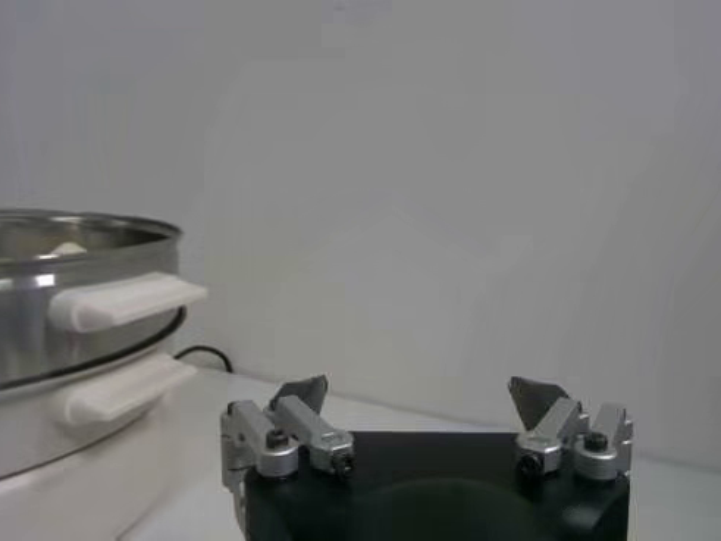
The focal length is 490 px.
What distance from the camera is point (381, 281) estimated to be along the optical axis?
58.3 cm

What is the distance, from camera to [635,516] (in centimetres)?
40.3

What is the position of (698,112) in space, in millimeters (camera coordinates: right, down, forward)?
(318, -149, 434)

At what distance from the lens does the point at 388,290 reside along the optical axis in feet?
1.909

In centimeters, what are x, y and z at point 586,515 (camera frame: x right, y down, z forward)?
(6.0, 6.5, 12.4)

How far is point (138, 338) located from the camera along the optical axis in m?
0.346

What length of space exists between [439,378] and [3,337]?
426mm

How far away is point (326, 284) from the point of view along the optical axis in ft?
2.006

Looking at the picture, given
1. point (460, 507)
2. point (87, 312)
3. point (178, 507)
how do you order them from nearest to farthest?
point (460, 507) → point (87, 312) → point (178, 507)

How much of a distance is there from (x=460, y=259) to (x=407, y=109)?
0.579 ft

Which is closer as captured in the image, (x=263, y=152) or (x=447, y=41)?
(x=447, y=41)

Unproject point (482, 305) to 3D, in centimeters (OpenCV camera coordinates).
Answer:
(13.8, 3.9, 54.1)

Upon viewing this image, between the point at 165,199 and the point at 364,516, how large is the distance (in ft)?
2.130

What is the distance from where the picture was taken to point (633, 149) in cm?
45.9

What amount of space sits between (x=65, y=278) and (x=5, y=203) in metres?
0.670

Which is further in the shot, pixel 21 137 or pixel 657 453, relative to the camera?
pixel 21 137

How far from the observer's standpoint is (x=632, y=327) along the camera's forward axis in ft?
1.591

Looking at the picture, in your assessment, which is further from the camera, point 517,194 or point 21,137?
point 21,137

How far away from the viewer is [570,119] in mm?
477

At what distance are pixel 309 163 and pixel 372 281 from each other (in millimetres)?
161

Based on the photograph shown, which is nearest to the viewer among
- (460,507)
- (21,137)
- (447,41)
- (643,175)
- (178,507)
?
(460,507)

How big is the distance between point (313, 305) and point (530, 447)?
49.0cm

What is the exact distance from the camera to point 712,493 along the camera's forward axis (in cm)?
43.8
